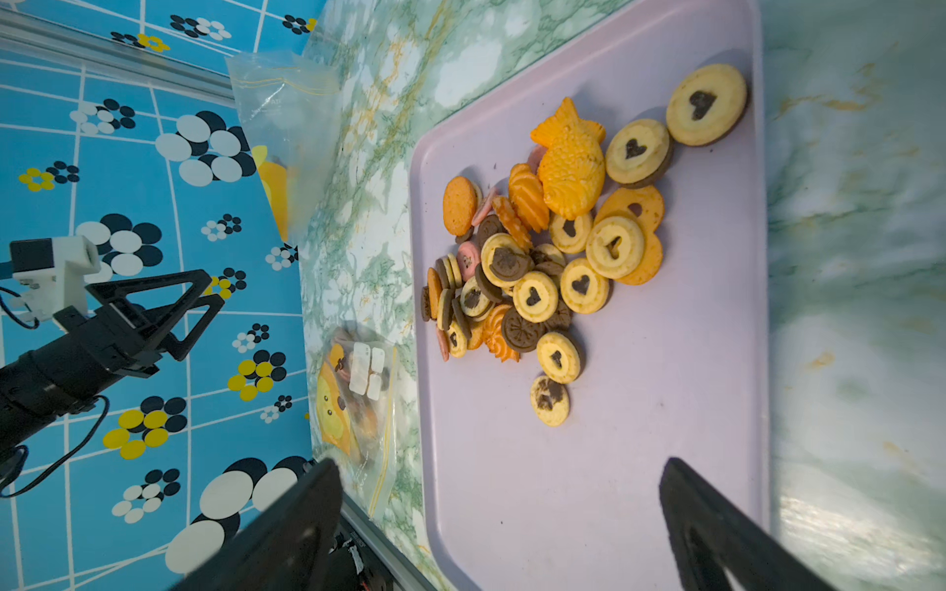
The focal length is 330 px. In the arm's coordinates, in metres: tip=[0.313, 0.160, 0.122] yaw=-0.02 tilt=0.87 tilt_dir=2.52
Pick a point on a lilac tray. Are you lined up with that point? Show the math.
Lilac tray: pixel (543, 513)
Spot straight below the gripper: (642, 389)
Error right in the image ~ -0.066 m
Error up in the image ~ -0.094 m
Image right, in the arm's axes = (cos(yaw), sin(yaw)) = (cos(-0.02), sin(-0.02)) = (1.000, -0.020)
Image up, in the arm's axes = (-sin(yaw), cos(yaw)) = (0.020, 1.000)
Move = error right * image right + error up * image up = -0.066 * (1.000, -0.020) + (-0.094) * (0.020, 1.000) = (-0.068, -0.093) m
New position = tip + move = (0.313, 0.160) + (-0.068, -0.093) = (0.245, 0.067) m
Length of the move = sqrt((-0.068)**2 + (-0.093)**2) = 0.115 m
Lined up (within 0.02 m)? 0.115 >= 0.02, so no
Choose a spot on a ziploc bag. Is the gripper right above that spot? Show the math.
Ziploc bag: pixel (356, 384)
Spot straight below the gripper: (642, 389)
Error right in the image ~ -0.332 m
Error up in the image ~ -0.063 m
Image right, in the arm's axes = (cos(yaw), sin(yaw)) = (cos(-0.02), sin(-0.02)) = (1.000, -0.020)
Image up, in the arm's axes = (-sin(yaw), cos(yaw)) = (0.020, 1.000)
Move = error right * image right + error up * image up = -0.332 * (1.000, -0.020) + (-0.063) * (0.020, 1.000) = (-0.333, -0.056) m
New position = tip + move = (0.313, 0.160) + (-0.333, -0.056) = (-0.020, 0.104) m
Length of the move = sqrt((-0.333)**2 + (-0.056)**2) = 0.338 m
Lined up (within 0.02 m)? 0.338 >= 0.02, so no
